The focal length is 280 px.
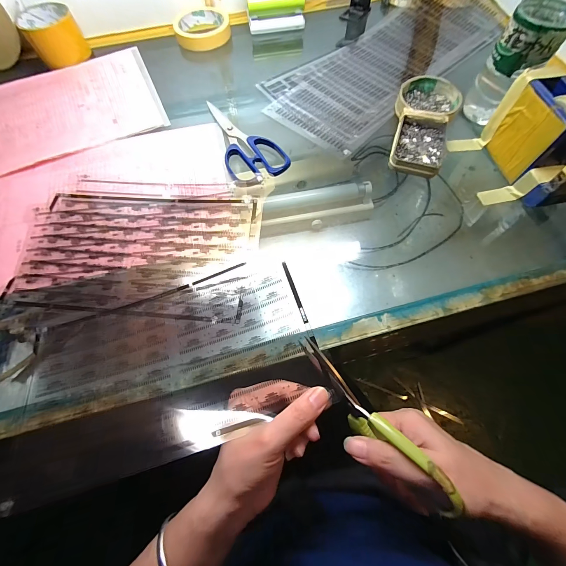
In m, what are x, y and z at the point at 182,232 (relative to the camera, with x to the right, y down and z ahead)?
(-0.118, -0.060, 0.332)

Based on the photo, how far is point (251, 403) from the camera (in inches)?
9.53

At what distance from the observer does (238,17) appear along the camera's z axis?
54.8 cm

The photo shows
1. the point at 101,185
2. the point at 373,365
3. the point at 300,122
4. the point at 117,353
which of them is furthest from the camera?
the point at 373,365

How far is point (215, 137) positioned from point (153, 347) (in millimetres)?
296

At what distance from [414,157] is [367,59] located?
22.9cm

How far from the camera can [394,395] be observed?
100.4 cm

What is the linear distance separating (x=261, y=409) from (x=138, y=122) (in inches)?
16.78

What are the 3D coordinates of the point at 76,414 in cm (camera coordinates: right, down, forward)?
(-18.9, 12.0, 25.8)

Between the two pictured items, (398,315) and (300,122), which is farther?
(300,122)

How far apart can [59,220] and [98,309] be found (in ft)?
0.471

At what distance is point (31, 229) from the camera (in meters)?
0.340

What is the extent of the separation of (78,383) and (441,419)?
1.115m

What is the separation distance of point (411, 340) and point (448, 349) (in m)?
0.126

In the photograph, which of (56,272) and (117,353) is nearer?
(117,353)

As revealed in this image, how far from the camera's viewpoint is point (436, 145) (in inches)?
14.66

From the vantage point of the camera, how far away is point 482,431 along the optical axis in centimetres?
98.1

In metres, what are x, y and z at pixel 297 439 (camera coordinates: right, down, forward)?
(0.012, 0.127, 0.229)

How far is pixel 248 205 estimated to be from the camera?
0.336m

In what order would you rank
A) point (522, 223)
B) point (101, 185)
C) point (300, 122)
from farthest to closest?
point (522, 223) → point (300, 122) → point (101, 185)

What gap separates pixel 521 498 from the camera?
206 mm

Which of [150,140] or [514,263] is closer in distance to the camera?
[150,140]

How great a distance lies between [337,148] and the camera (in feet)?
1.261
